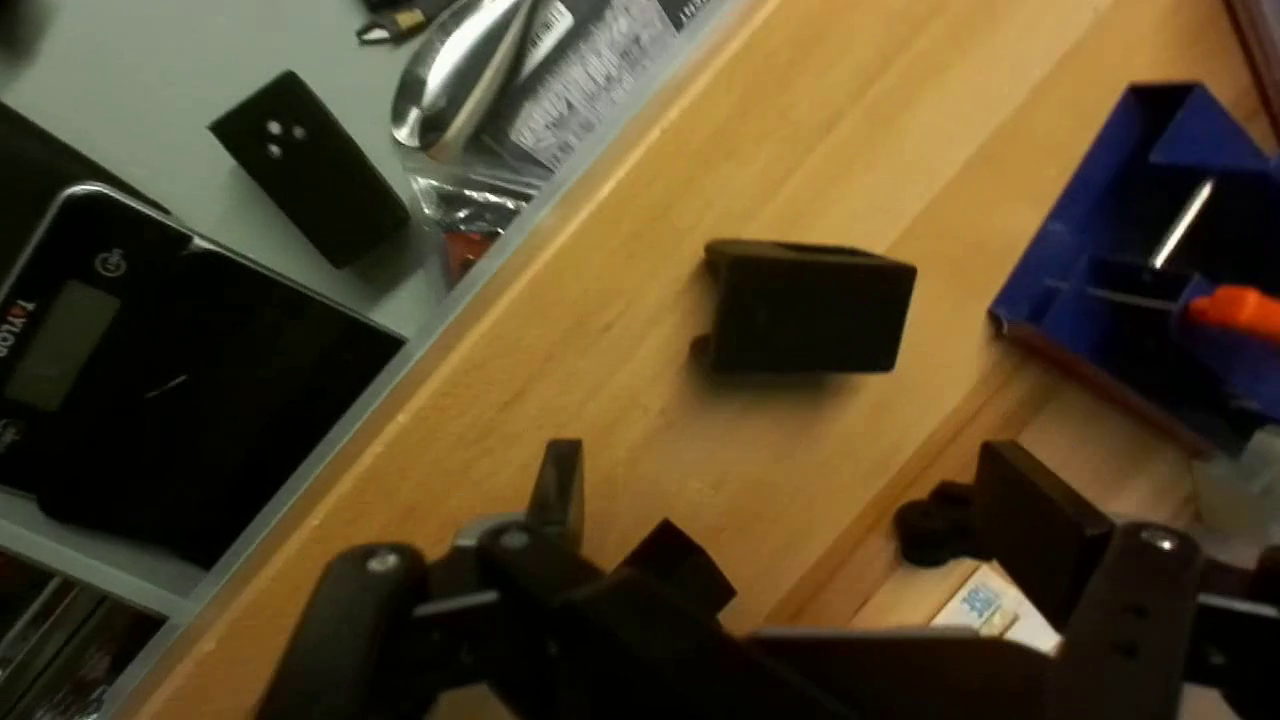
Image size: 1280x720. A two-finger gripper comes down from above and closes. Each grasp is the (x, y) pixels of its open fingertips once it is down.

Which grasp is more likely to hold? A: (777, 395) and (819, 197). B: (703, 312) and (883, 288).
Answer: A

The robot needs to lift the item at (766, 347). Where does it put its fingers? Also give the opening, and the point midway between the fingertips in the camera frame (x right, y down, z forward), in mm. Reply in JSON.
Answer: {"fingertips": [[753, 377], [806, 215]], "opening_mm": 70, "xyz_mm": [56, -27, 302]}

